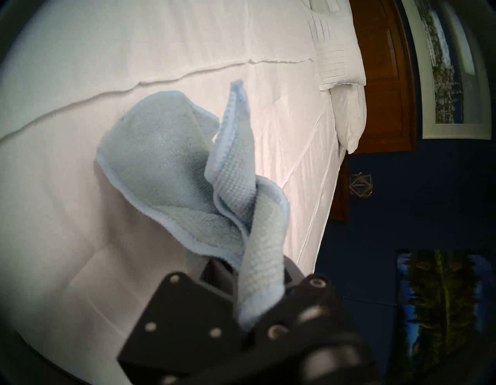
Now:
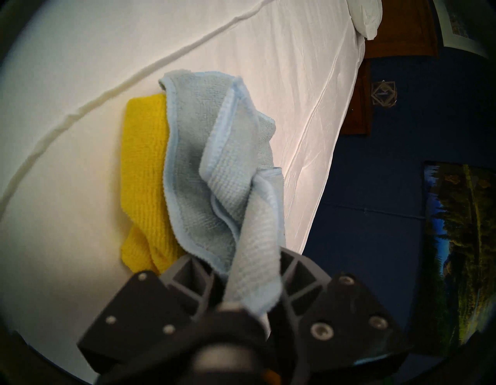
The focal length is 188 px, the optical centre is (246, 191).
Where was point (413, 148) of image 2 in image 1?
[387, 237]
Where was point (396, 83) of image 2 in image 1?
[372, 176]
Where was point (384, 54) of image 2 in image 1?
[362, 151]
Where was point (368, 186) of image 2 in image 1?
[347, 274]
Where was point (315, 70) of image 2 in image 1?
[304, 218]
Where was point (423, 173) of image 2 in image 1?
[396, 261]
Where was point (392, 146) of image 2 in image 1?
[368, 234]
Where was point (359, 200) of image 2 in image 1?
[339, 287]
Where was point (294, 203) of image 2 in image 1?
hidden
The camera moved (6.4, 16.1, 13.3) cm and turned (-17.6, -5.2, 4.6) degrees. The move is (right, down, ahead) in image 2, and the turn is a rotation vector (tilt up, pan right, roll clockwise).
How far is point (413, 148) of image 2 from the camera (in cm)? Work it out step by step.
Match in image 1: (387, 237)
Lens distortion: too large to triangulate
Depth by eye ≈ 116.0 cm
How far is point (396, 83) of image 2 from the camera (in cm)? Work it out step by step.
Match in image 1: (372, 176)
Lens distortion: too large to triangulate
Depth by eye ≈ 128.2 cm
